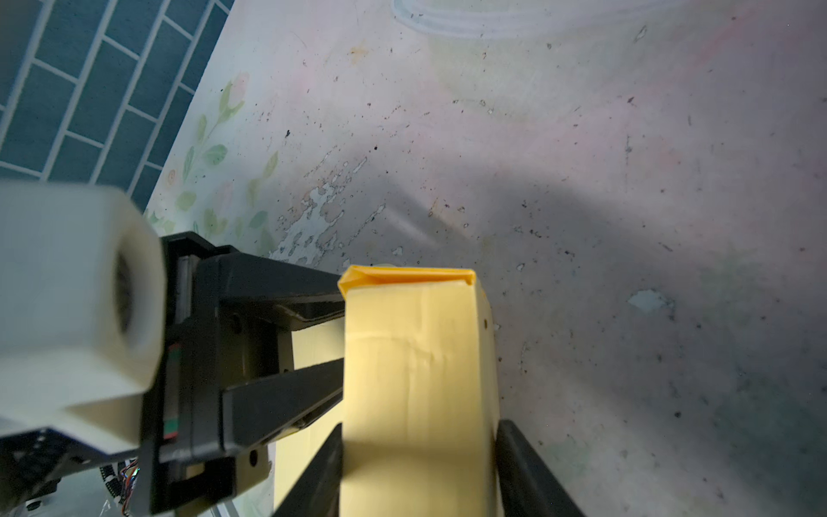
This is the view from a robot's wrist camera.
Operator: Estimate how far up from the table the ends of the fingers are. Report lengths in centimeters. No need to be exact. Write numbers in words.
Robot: Nine centimetres.
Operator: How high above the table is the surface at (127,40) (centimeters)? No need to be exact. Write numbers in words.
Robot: Six centimetres.
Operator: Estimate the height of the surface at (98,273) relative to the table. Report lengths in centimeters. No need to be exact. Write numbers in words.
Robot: Sixteen centimetres.
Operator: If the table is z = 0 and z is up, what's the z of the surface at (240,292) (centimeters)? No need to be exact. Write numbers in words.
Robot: Eleven centimetres.
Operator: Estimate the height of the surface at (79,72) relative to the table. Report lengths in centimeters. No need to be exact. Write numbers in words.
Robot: Nine centimetres.
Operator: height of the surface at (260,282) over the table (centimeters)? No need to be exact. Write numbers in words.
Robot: Ten centimetres.
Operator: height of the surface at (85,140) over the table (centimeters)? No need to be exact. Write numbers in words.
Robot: Six centimetres.
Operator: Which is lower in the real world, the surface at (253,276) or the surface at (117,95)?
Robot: The surface at (117,95).
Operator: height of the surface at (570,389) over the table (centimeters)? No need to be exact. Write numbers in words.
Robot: Zero centimetres.
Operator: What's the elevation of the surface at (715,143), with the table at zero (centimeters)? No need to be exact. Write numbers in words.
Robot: Zero centimetres.
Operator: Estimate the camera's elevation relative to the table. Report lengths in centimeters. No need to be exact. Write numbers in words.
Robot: Eighteen centimetres.
